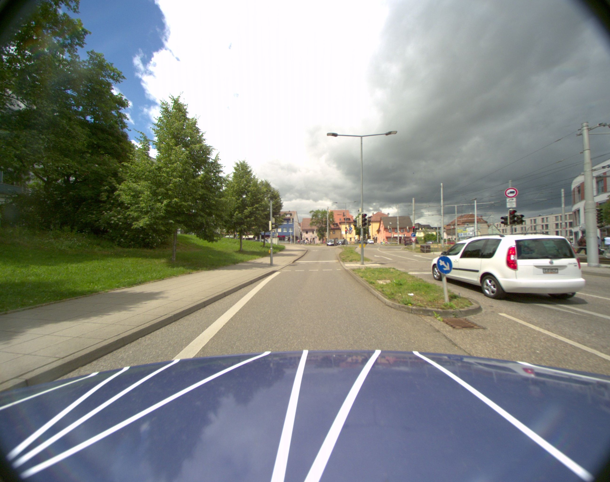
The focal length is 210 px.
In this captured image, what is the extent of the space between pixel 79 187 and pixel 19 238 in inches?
168

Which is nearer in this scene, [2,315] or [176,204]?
[2,315]

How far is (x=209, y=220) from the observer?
11.1 m

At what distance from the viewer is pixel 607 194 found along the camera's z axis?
30098mm

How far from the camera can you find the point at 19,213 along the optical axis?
46.8 feet

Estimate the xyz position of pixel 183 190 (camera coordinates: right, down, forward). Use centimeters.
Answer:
(-593, -252, 1033)

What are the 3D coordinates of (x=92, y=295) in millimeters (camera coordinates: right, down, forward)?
(-5949, 1442, 5973)

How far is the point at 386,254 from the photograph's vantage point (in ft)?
87.5

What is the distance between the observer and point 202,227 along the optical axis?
11989 mm

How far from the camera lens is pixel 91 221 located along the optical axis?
14413 millimetres

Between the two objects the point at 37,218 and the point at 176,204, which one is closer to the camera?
the point at 176,204

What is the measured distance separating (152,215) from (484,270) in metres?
12.6

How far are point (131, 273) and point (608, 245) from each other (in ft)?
119

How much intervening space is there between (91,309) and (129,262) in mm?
7235

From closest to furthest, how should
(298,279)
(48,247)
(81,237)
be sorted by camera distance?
(298,279), (48,247), (81,237)

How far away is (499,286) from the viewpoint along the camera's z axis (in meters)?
5.09

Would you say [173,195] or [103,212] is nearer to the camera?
[173,195]

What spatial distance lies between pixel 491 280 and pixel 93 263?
1535 cm

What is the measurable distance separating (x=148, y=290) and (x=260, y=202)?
14.0 metres

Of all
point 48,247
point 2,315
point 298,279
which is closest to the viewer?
point 2,315

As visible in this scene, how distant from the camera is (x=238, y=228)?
2200cm

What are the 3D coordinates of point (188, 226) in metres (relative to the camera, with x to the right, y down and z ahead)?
(-6.26, -0.93, 11.43)

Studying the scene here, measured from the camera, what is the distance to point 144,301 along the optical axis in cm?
572
